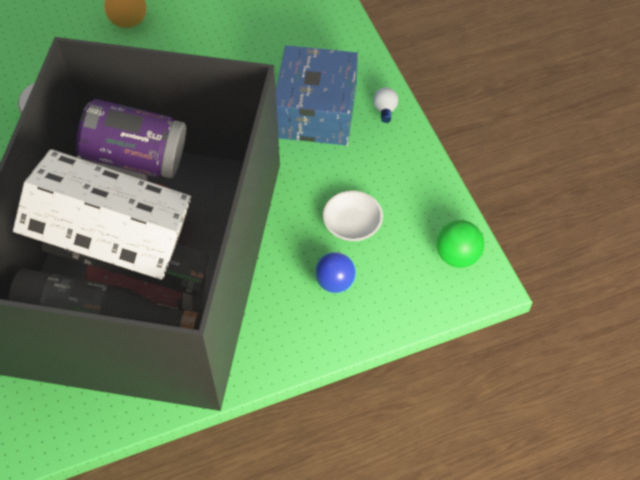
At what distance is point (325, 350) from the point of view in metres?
1.278

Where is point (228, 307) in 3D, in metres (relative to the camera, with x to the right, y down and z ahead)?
(-0.113, 0.083, 1.178)

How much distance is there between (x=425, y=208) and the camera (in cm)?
139.8

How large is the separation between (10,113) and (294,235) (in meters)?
0.501

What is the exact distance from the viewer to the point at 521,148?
95.24 inches

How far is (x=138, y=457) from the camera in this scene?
1.995m

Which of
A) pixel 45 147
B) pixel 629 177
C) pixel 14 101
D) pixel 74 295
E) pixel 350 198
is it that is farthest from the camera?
pixel 629 177

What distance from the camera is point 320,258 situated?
130.4 cm

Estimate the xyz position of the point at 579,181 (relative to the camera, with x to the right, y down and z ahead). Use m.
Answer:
(0.642, -0.145, 2.365)

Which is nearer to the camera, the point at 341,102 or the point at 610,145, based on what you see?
the point at 341,102

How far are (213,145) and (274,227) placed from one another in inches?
6.21

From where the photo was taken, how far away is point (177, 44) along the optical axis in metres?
1.570

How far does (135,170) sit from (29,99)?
161 millimetres

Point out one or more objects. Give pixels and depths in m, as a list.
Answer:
- ball [335, 272]: 1.280 m

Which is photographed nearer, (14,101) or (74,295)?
(74,295)

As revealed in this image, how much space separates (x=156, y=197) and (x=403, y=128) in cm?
47.8

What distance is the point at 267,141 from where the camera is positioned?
1290 mm

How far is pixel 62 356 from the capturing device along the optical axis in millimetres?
1167
